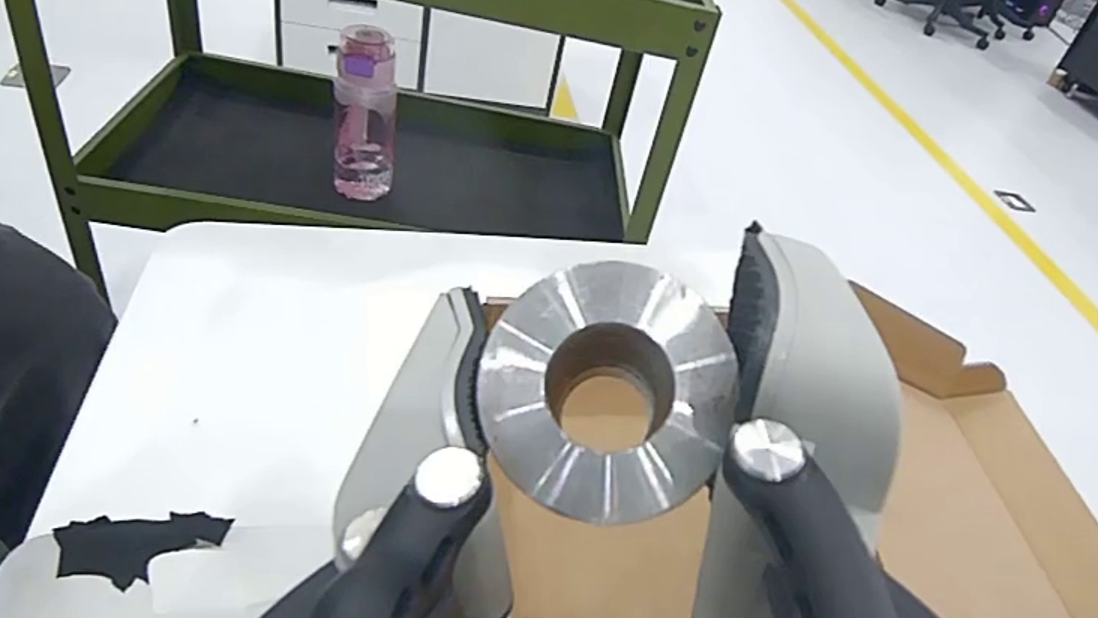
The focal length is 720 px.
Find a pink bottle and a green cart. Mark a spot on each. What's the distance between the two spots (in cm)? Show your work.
Pink bottle: at (368, 56), depth ≈ 83.0 cm
Green cart: at (221, 138), depth ≈ 96.9 cm
Offset across the image ≈ 26.4 cm
Depth offset = 96.9 − 83.0 = 13.9 cm
Straight-line distance = √(offset across the image² + depth offset²) = √(26.4² + 13.9²) = 29.8 cm
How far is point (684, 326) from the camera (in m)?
0.116
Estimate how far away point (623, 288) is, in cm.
11.7
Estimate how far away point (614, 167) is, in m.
1.127
